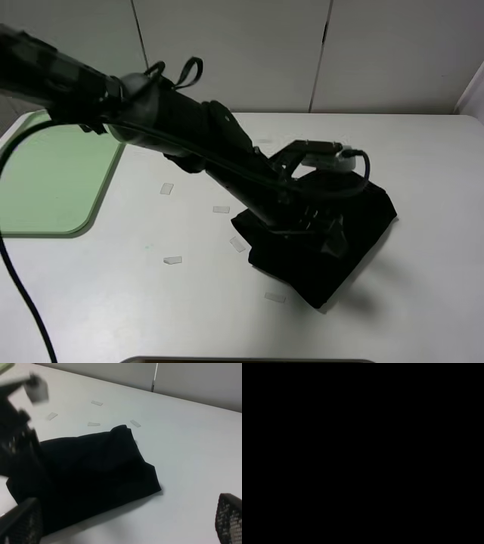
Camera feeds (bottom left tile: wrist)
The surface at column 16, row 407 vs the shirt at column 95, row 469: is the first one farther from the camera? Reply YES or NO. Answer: YES
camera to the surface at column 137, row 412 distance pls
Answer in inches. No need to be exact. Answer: about 24 inches
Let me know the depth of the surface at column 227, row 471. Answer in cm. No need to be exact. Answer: about 49 centimetres
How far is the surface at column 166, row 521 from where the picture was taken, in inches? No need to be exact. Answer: about 16 inches
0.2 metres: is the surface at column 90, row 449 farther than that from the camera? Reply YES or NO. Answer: YES
